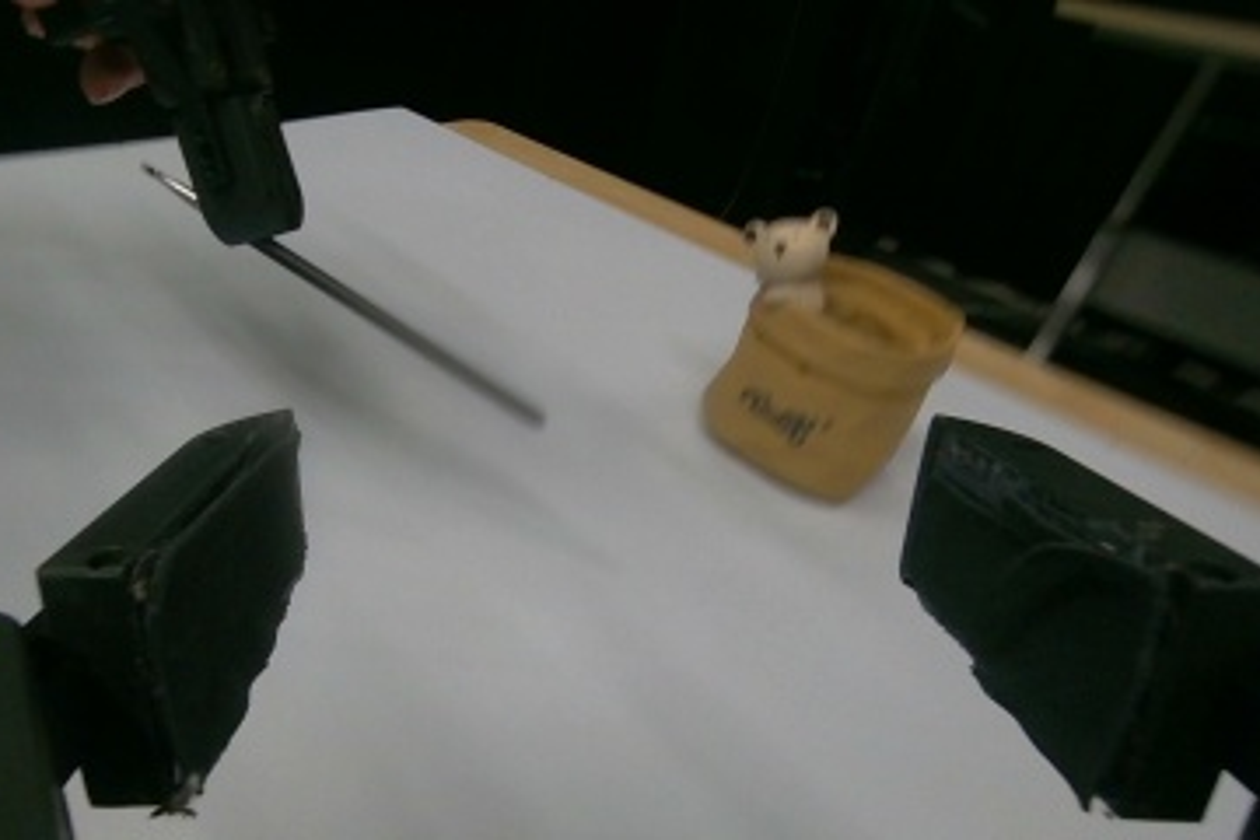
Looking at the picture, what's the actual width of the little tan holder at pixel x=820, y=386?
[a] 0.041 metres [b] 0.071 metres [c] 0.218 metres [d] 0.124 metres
b
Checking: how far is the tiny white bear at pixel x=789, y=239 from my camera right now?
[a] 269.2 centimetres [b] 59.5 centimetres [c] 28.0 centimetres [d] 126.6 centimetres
c
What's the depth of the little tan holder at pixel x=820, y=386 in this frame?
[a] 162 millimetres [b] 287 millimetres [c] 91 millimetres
b
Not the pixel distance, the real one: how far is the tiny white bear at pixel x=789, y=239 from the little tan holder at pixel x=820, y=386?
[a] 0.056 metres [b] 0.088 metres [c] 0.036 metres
a
